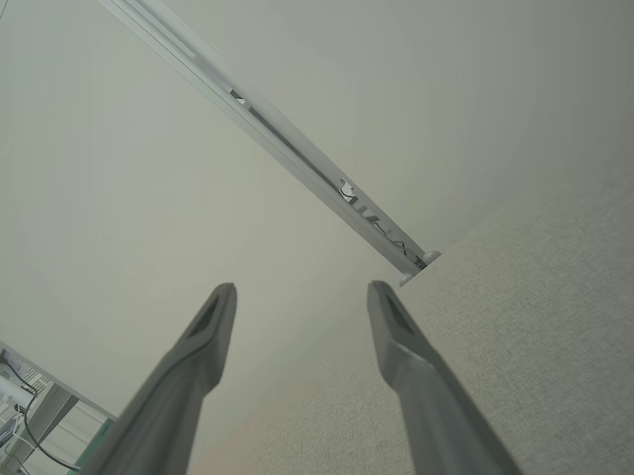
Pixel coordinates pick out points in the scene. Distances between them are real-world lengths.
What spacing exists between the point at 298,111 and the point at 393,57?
0.196 meters

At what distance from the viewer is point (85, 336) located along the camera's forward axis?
0.851 metres

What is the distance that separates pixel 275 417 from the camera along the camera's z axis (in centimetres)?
44.9

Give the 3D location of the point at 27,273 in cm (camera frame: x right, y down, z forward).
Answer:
(-76.6, 9.3, 79.8)

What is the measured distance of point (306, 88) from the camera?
0.647 m

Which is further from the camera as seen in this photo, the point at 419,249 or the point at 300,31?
the point at 419,249

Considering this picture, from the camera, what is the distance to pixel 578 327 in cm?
22.3

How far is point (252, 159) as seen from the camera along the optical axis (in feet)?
2.273

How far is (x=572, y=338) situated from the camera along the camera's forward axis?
0.220 meters

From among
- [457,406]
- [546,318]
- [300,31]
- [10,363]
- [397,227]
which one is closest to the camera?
[457,406]

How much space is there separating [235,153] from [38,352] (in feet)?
2.802

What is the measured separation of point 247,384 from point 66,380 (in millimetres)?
572

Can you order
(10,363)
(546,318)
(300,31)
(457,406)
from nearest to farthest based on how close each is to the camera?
(457,406)
(546,318)
(300,31)
(10,363)

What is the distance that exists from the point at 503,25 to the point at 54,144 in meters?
0.916

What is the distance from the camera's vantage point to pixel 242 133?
0.679 meters

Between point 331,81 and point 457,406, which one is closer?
point 457,406

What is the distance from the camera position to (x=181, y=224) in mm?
741

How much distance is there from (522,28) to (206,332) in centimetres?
73.7

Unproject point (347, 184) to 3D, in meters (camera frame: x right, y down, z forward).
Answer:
(0.062, -0.112, 0.707)

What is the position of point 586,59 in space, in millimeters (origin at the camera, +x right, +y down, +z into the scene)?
(468, -309, 594)

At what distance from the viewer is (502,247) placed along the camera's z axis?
0.353 m

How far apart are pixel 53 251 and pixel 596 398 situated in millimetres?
1015

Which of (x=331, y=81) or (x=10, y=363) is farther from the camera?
(x=10, y=363)
